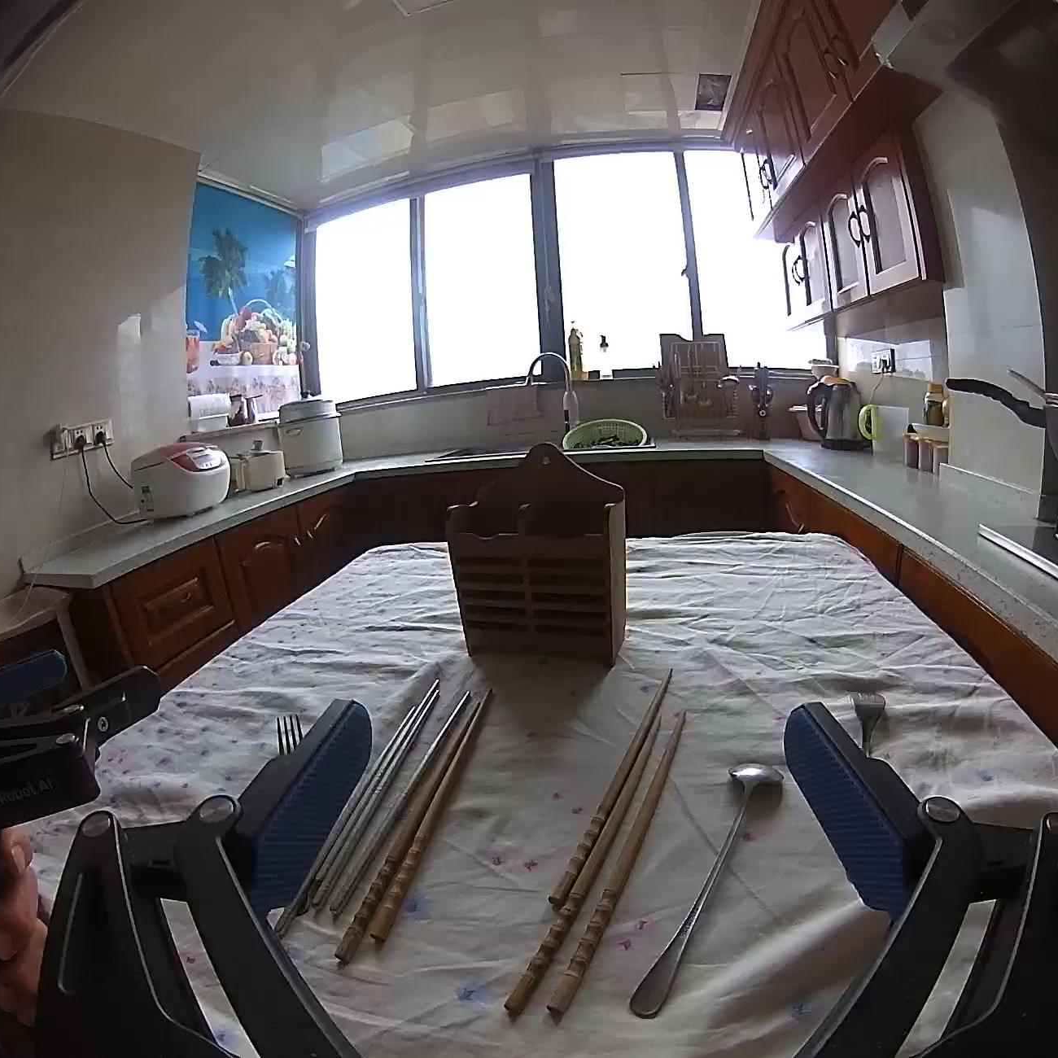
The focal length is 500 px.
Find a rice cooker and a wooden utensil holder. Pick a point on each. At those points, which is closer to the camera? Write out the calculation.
Rice cooker: at (308, 424), depth ≈ 170.1 cm
Wooden utensil holder: at (539, 545), depth ≈ 41.1 cm
Compare the depths: 41.1 < 170.1
Closer: wooden utensil holder
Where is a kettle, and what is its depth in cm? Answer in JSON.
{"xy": [832, 398], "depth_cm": 144.5}
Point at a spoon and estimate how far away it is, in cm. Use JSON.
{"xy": [751, 776], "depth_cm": 26.9}
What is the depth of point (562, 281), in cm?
209.5
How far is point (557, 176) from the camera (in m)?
1.928
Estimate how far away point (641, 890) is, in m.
0.206
